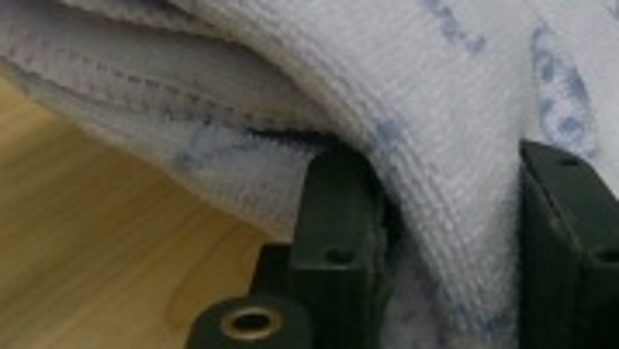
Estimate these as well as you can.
[request] How far are the spot at pixel 458,319 and the spot at pixel 326,312 from each other (mm)? No need to be exact.
[reply] about 22 mm
[request] How far are the spot at pixel 160,243 and the spot at pixel 46,278 from each other (mm)? No need to be exact.
[reply] about 25 mm
[request] How far are the spot at pixel 454,288 and the spot at pixel 520,215 from each other (mm)? No need to be exact.
[reply] about 13 mm
[request] Could you estimate how far the spot at pixel 46,278 is from the camera (mm)? No need to be exact.
[reply] about 169 mm
